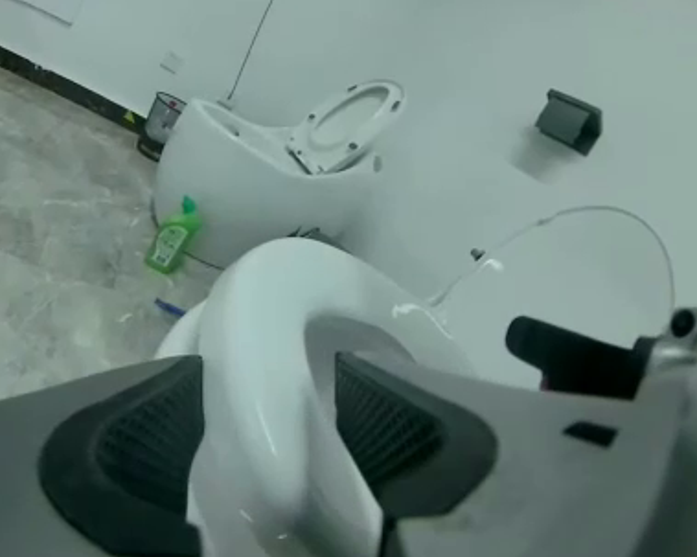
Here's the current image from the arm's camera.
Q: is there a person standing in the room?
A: no, nobody's in view
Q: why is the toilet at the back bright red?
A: it isn't red, it's white
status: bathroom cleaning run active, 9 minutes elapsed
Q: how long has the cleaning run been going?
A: 9 minutes
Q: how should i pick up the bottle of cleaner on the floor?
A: grip it round the body, keep it upright
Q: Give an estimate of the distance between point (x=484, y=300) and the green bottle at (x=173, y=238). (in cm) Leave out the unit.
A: 70.9
